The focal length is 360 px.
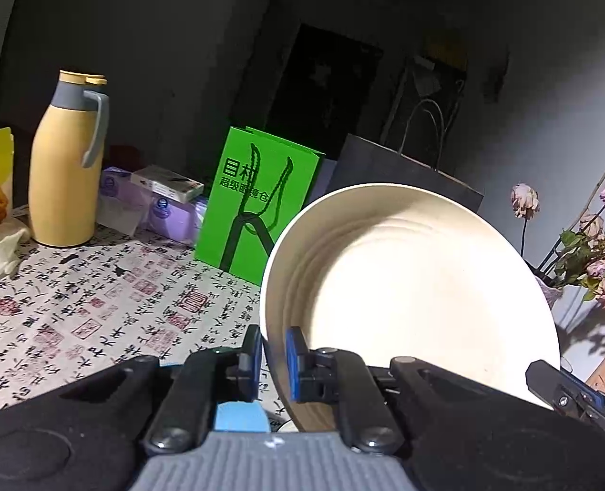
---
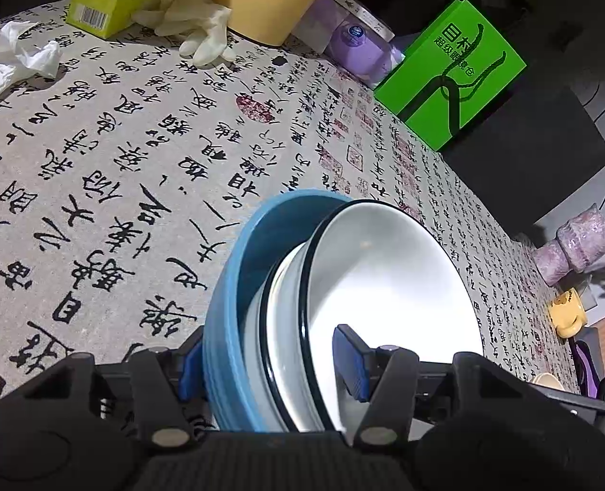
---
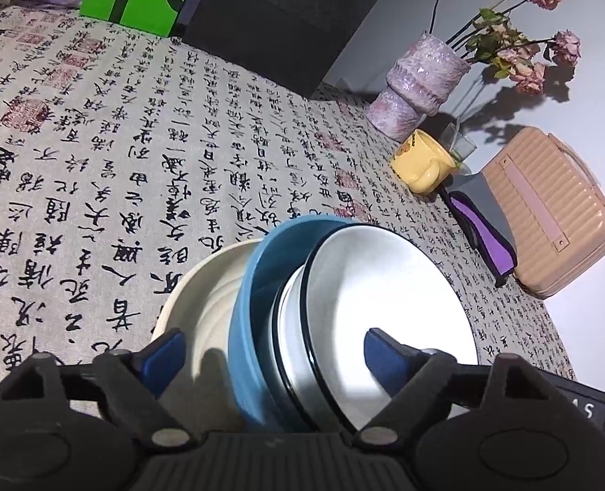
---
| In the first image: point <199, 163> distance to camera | 3.078 meters |
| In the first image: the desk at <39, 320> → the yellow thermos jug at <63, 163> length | 0.264 meters |
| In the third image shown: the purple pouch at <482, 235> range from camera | 0.573 meters |
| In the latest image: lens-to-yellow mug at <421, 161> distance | 0.561 meters |
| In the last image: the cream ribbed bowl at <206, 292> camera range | 0.203 meters |
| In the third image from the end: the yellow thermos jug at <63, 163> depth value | 0.482 meters |
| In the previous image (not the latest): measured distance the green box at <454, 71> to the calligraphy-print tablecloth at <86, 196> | 0.637 meters |
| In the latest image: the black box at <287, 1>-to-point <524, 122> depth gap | 0.301 meters |
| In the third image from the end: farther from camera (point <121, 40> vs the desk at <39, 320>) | point <121, 40> |
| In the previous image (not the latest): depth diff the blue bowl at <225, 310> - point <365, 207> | -0.047 meters |
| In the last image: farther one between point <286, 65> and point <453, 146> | point <453, 146> |
